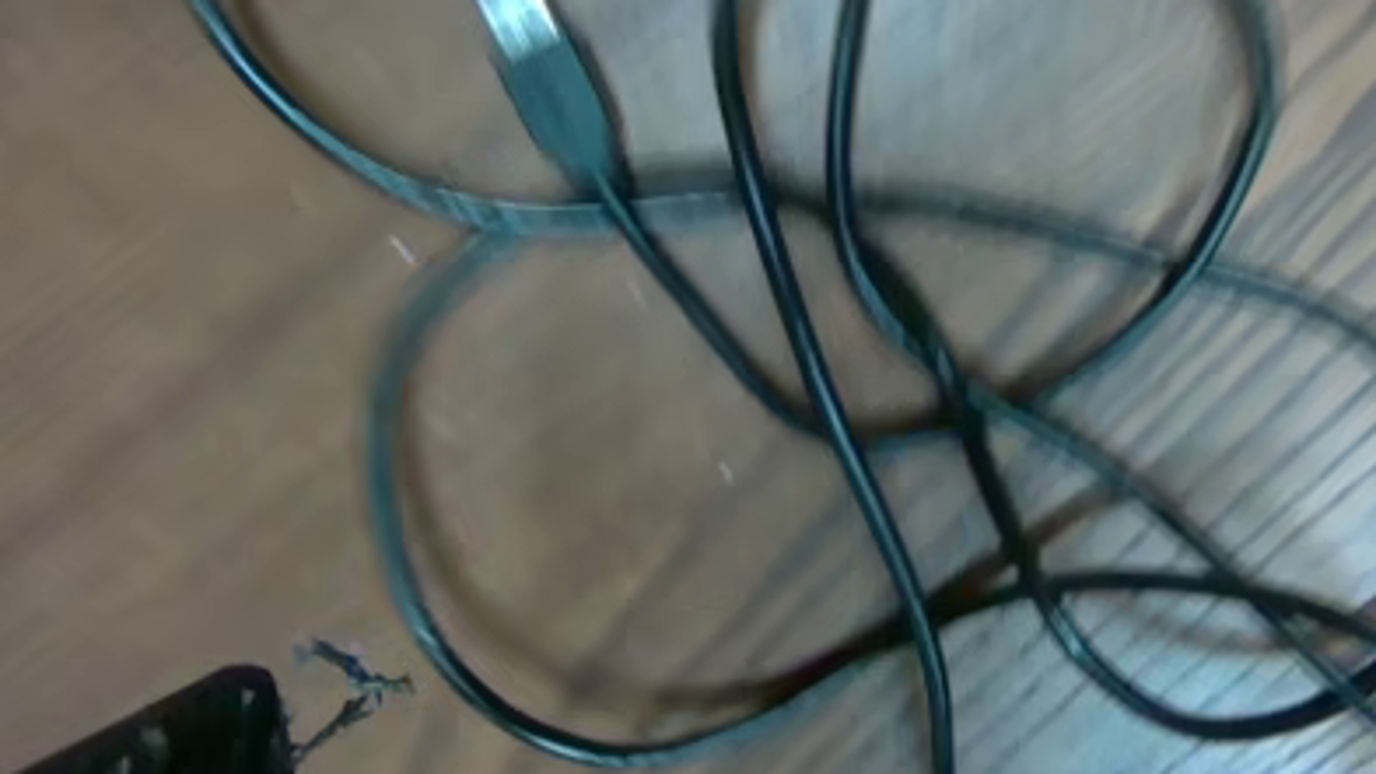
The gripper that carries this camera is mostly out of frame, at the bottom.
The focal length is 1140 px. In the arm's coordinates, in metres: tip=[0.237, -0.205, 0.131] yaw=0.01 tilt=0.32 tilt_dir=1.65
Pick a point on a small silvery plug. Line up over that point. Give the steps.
Small silvery plug: pixel (537, 47)
Where the gripper would land: (868, 408)
Offset right in the image ≈ -0.065 m
Offset up in the image ≈ 0.073 m
Image right, in the arm's axes = (cos(yaw), sin(yaw)) = (cos(0.01), sin(0.01)) = (1.000, 0.010)
Image up, in the arm's axes = (-sin(yaw), cos(yaw)) = (-0.010, 1.000)
Move = offset right × image right + offset up × image up = -0.065 × (1.000, 0.010) + 0.073 × (-0.010, 1.000) = (-0.066, 0.072) m
Goal = tip + move = (0.237, -0.205) + (-0.066, 0.072) = (0.171, -0.133) m
Length of the move = √((-0.066)² + 0.072²) = 0.098 m
Lined up already (within 0.02 m)? 0.098 ≥ 0.02, so no
